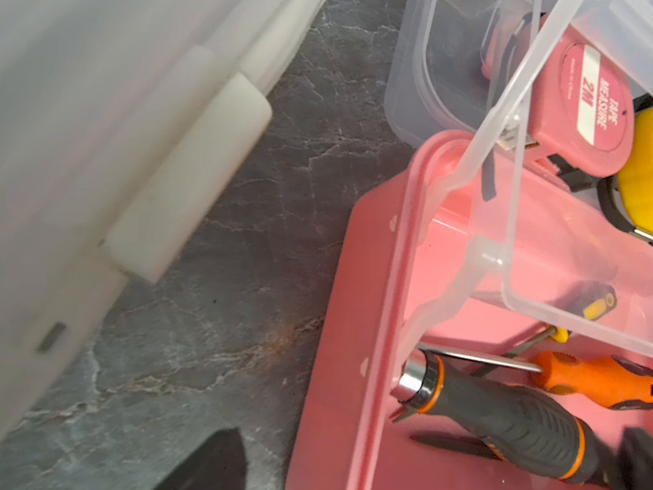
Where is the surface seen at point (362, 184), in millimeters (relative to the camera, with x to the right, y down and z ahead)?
(20, -29, 212)

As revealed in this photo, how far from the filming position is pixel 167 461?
17.5 centimetres

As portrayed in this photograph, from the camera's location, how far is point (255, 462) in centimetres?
18.5

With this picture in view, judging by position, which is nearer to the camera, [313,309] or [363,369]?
[363,369]

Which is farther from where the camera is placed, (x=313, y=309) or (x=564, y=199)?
(x=313, y=309)

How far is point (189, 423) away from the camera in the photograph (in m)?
0.178

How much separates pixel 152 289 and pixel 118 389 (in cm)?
3.3

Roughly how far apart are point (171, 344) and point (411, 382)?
0.090 m

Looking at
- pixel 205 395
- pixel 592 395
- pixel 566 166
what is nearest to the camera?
pixel 566 166

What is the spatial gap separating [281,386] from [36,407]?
0.256 feet

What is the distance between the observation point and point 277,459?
18.8 cm

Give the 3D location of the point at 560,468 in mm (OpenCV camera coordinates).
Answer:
(107, 95, 184)

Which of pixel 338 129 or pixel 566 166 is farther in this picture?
pixel 338 129

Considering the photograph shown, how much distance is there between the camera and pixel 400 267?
12.1 centimetres

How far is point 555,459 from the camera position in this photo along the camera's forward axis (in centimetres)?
18.2

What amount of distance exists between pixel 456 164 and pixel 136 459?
14.5 cm

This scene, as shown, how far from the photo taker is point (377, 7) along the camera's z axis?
0.223m

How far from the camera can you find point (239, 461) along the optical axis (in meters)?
0.105

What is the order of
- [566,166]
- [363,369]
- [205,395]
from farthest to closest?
[205,395] → [566,166] → [363,369]

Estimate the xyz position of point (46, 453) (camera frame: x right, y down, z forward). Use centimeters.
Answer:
(-8.5, 6.1, 16.3)

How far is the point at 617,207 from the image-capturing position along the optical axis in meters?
0.160

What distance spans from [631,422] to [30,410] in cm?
29.0
